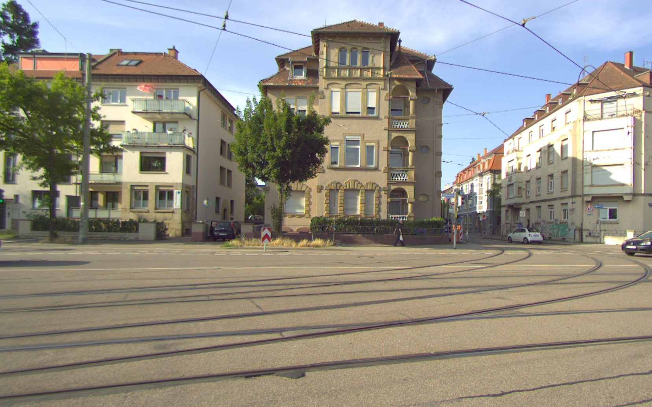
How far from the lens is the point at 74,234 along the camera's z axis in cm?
2726

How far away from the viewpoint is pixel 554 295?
7.57 m

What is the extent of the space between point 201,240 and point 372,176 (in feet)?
44.9

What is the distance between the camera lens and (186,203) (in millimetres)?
32861

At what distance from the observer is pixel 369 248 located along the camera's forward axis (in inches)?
810

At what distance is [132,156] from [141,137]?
1607 millimetres

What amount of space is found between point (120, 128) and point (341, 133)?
1751 centimetres

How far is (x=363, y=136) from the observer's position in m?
30.6

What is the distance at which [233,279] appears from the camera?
9.20 meters

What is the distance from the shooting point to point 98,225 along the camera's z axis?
27.8 meters

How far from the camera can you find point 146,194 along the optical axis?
3122 cm

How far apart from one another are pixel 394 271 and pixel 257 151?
45.6 feet

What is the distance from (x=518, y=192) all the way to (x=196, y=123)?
4262cm

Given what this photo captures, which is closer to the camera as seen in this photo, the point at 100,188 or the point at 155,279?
the point at 155,279

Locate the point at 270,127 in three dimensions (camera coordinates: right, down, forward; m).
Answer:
(-3.29, -4.39, 23.49)

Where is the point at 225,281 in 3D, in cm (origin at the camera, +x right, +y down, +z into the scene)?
(-228, 171, 886)

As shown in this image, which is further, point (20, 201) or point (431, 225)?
point (20, 201)

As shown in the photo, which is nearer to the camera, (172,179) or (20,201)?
(172,179)

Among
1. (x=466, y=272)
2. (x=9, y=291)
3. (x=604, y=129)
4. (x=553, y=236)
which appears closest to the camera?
(x=9, y=291)

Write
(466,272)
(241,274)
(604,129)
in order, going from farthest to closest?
(604,129), (466,272), (241,274)

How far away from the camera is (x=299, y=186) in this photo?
3266 centimetres

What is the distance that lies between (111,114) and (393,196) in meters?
24.8

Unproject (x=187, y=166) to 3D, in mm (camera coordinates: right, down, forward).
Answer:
(-11566, -2986, 32868)
